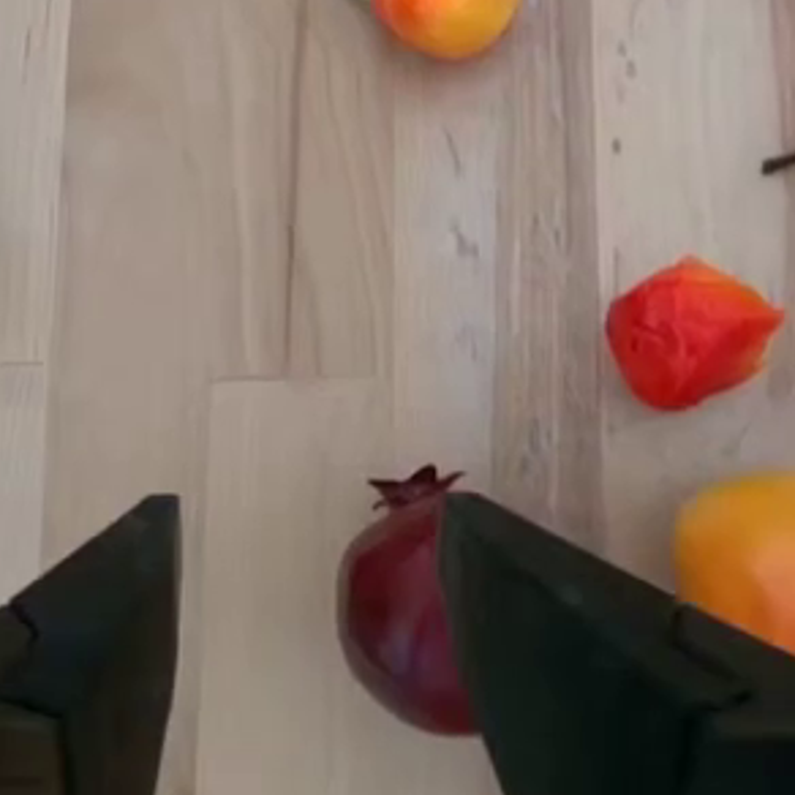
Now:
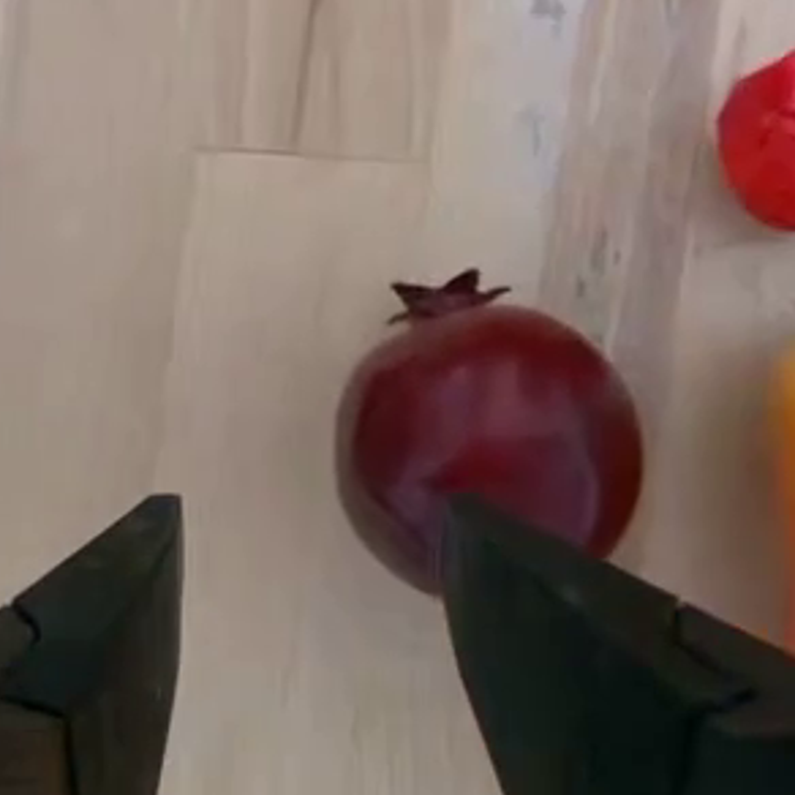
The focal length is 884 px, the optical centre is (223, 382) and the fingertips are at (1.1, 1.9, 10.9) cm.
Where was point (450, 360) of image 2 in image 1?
[413, 541]
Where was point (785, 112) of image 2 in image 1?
[644, 327]
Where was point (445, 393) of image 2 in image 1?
[412, 569]
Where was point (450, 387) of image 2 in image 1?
[416, 564]
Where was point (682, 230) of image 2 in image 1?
[596, 412]
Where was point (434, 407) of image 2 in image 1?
[405, 580]
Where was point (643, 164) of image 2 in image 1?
[559, 364]
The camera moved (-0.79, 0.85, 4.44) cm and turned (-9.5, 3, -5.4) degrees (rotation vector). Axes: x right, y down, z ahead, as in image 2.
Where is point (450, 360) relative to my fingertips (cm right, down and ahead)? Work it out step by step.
In image 1: (413, 541)
Lens distortion: small
Without the rotation = (413, 541) rotated by (9.5, -3, 5.4) degrees = (354, 407)
Parallax in x = 354 - 450 = -96 px
Pixels from centre = 354 - 223 = 131 px
Depth = (focal length × move right - pixels from centre × move ahead) / parallax = (884 × (-0.79) - 131 × 4.44) / (-96) = (-698.36 - 581.64) / (-96) = -1280 / (-96) = 13.3 cm
Right of the camera = (x - centre x) × depth / focal length = (450 - 223) × 13.3 / 884 = 3.4 cm
Down from the camera = (y - centre y) × depth / focal length = (360 - 382) × 13.3 / 884 = -0.3 cm
From the fingertips = (right, down, depth) - fingertips = (3.4, -0.3, 13.3) - (1.1, 1.9, 10.9) = (2.3, -2.2, 2.4) cm
Between the fingers? no
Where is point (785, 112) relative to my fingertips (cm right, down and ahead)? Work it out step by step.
In image 1: (644, 327)
Lens distortion: small
Without the rotation = (644, 327) rotated by (9.5, -3, 5.4) degrees = (607, 218)
Parallax in x = 607 - 785 = -178 px
Pixels from centre = 607 - 223 = 384 px
Depth = (focal length × move right - pixels from centre × move ahead) / parallax = (884 × (-0.79) - 384 × 4.44) / (-178) = (-698.36 - 1704.96) / (-178) = -2403.32 / (-178) = 13.5 cm
Right of the camera = (x - centre x) × depth / focal length = (785 - 223) × 13.5 / 884 = 8.6 cm
Down from the camera = (y - centre y) × depth / focal length = (112 - 382) × 13.5 / 884 = -4.1 cm
From the fingertips = (right, down, depth) - fingertips = (8.6, -4.1, 13.5) - (1.1, 1.9, 10.9) = (7.5, -6.0, 2.6) cm
Between the fingers? no
